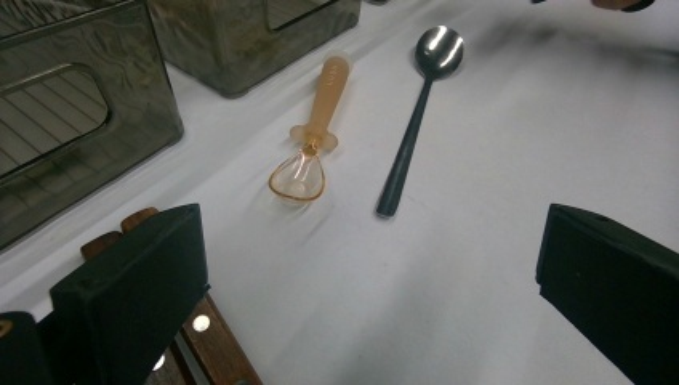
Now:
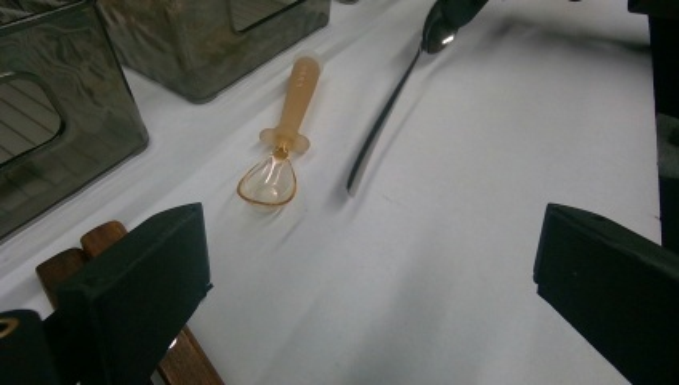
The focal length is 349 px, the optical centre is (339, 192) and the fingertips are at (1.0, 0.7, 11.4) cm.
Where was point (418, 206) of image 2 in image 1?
[442, 208]
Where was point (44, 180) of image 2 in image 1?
[87, 166]
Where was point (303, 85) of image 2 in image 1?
[333, 84]
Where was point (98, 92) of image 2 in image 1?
[140, 85]
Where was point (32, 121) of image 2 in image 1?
[77, 110]
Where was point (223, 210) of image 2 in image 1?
[253, 203]
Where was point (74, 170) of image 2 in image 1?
[115, 158]
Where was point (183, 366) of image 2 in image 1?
[215, 348]
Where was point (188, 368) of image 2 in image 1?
[220, 350]
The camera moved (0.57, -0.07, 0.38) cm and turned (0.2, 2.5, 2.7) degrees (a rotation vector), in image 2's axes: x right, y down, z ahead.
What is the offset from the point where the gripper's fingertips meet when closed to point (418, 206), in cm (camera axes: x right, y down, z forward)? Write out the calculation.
Match in image 1: (442, 208)
Lens distortion: small
With the camera's turn undone = (442, 208) rotated by (-0.2, -2.5, -2.7) degrees = (426, 205)
Disparity in x = 426 - 418 = 8 px, too small to triangulate
Depth by eye ≈ 18.2 cm
Right of the camera = (x - centre x) × depth / focal length = (418 - 339) × 18.2 / 349 = 4.1 cm
Down from the camera = (y - centre y) × depth / focal length = (206 - 192) × 18.2 / 349 = 0.7 cm
Offset = (right, down, depth) - fingertips = (4.1, 0.7, 18.2) - (1.0, 0.7, 11.4) = (3.1, 0.0, 6.8) cm
Is that point where the fingertips would close? no
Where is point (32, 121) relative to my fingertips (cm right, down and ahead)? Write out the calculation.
Match in image 1: (77, 110)
Lens distortion: small
With the camera's turn undone = (77, 110) rotated by (-0.2, -2.5, -2.7) degrees = (49, 122)
Disparity in x = 49 - 32 = 17 px
Pixels from centre = 49 - 339 = -290 px
Depth = (focal length × move right - pixels from centre × move ahead) / disparity = (349 × 0.57 - (-290) × 0.38) / 17 = (198.93 - (-110.2)) / 17 = 309.13 / 17 = 18.2 cm
Right of the camera ≈ -16.2 cm
Down from the camera ≈ -3.8 cm
Offset = (right, down, depth) - fingertips = (-16.2, -3.8, 18.2) - (1.0, 0.7, 11.4) = (-17.2, -4.5, 6.8) cm
Is that point where the fingertips would close? no
